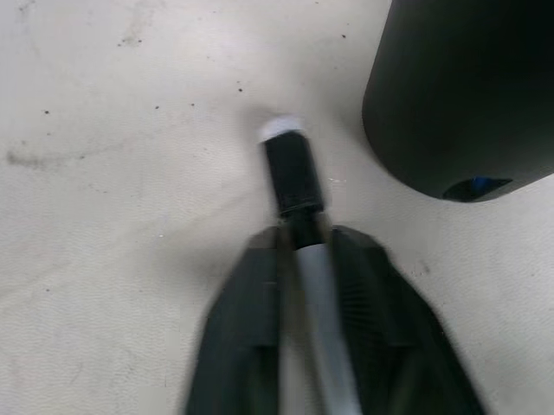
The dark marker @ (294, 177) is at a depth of 95 millimeters.
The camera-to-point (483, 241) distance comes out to 102 millimeters.
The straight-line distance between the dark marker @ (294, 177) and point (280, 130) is 17 millimeters.
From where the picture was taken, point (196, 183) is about 107 millimeters away.
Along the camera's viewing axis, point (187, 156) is 111 millimeters out.
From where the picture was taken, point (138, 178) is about 108 millimeters away.
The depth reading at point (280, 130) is 102 millimeters.
